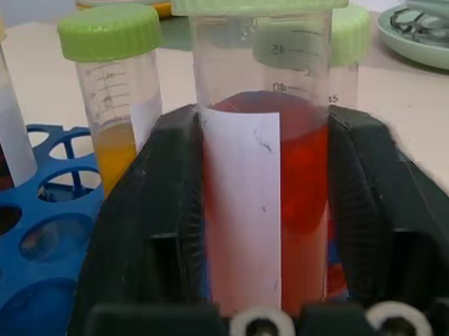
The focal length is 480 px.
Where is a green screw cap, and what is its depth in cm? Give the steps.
Pixel: (108, 32)
Edge pixels: (61, 41), (158, 25)
Apparent size = √((158 - 61)² + (41 - 25)²) = 98 px
Real size ≈ 3.2 cm
Depth = focal length · real size / apparent size = 480 · 3.2 / 98 = 15.7 cm
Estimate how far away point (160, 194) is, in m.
0.072
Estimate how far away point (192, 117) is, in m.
0.096
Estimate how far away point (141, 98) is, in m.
0.165
